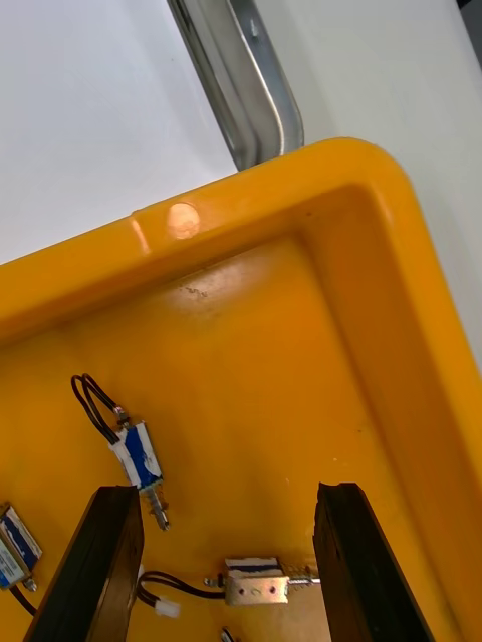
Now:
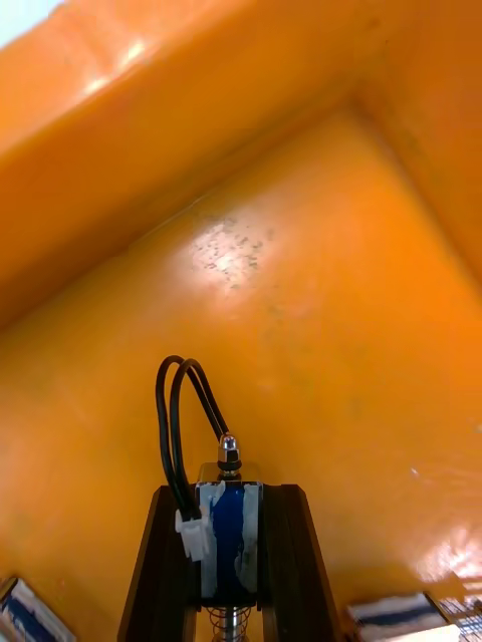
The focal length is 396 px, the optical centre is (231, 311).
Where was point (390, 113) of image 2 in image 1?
[317, 249]
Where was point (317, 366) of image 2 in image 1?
[238, 401]
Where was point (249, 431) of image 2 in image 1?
[185, 435]
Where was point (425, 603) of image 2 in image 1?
[274, 562]
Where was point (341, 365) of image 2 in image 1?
[254, 403]
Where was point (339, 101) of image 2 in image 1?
[288, 232]
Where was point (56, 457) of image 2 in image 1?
[53, 430]
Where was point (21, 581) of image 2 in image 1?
[12, 508]
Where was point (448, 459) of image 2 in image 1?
[309, 475]
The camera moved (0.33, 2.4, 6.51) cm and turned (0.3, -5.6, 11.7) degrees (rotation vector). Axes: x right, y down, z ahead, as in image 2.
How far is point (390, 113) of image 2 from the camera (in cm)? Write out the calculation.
Same point in image 1: (317, 249)
Lens distortion: small
With the camera's turn undone = (317, 249) rotated by (-0.3, 5.6, -11.7) degrees = (343, 229)
Shift in y = 229 − 113 = 116 px
Pixels from centre = 229 − 311 = -82 px
Depth = (focal length × move down − pixels from centre × move ahead) / shift = (396 × 2.4 − (-82) × 6.51) / 116 = (950.4 − (-533.82)) / 116 = 1484.22 / 116 = 12.8 cm
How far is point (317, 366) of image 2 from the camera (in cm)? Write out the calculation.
Same point in image 1: (238, 401)
Lens distortion: small
With the camera's turn undone = (238, 401) rotated by (-0.3, 5.6, -11.7) degrees = (295, 397)
Shift in y = 397 − 366 = 31 px
Pixels from centre = 397 − 311 = 86 px
Depth = (focal length × move down − pixels from centre × move ahead) / shift = (396 × 2.4 − 86 × 6.51) / 31 = (950.4 − 559.86) / 31 = 390.54 / 31 = 12.6 cm
